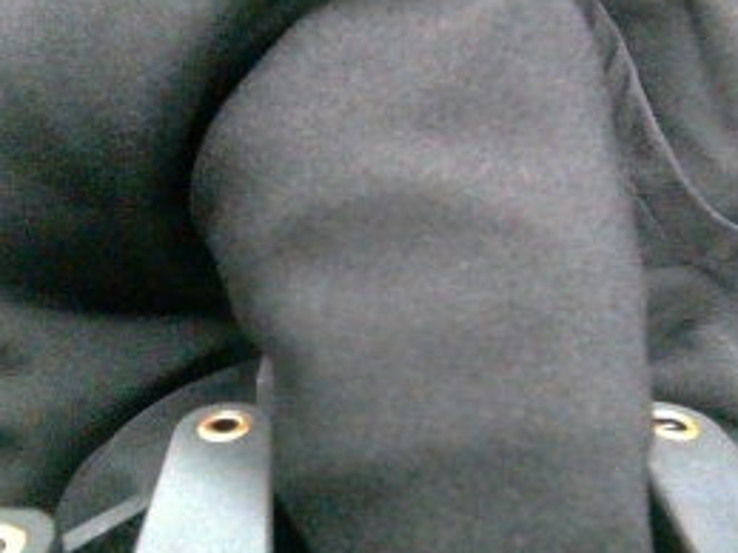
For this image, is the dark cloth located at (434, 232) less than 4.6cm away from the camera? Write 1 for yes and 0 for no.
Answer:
0
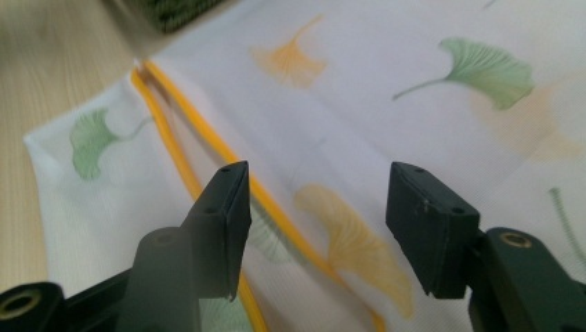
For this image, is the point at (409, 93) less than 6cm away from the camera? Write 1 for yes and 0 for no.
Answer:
0
